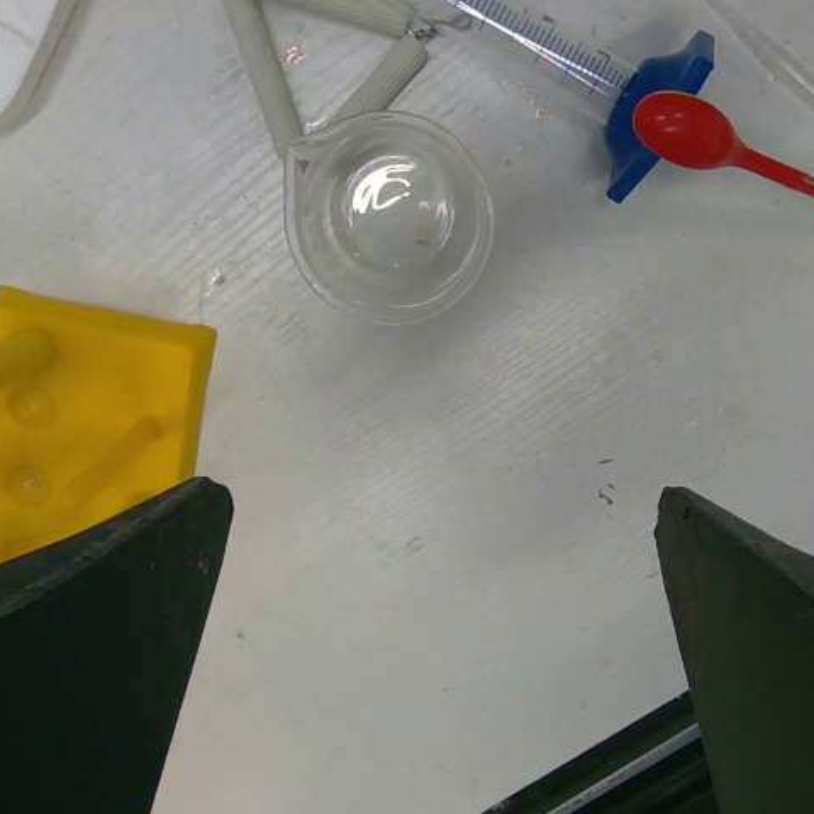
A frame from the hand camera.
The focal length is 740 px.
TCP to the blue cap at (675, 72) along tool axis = 139 millimeters
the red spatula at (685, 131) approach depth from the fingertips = 116 millimeters
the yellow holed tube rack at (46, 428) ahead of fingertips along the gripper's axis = 86 millimeters
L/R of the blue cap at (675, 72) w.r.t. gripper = right
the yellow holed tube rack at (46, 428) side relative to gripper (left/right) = left
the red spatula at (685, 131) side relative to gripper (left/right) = right
